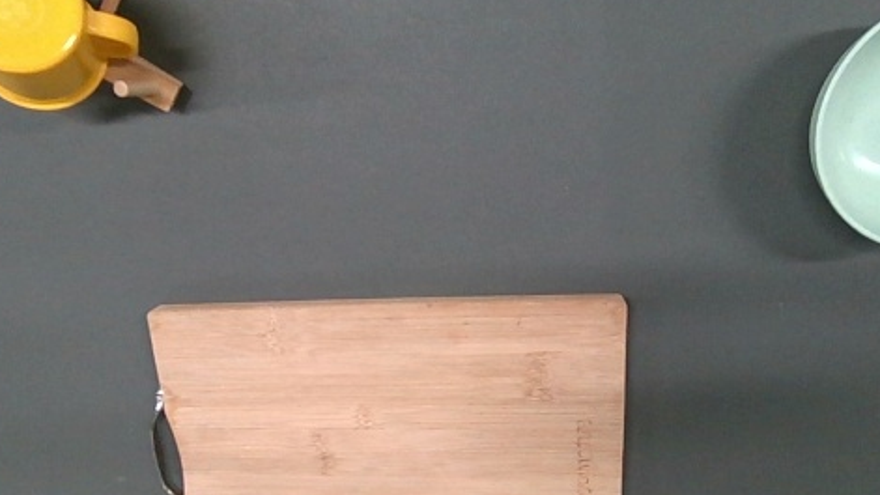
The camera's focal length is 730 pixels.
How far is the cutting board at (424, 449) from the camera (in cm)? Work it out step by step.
Real size ≈ 32.5 cm
Endpoints: (178, 449), (621, 449)
Size in the image = 621 - 178 = 443 px
Distance from the camera = focal length * real size / size in the image = 730 * 32.5 / 443 = 53.6 cm
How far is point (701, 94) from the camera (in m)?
0.435
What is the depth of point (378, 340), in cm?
49.6
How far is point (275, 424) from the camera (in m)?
0.527
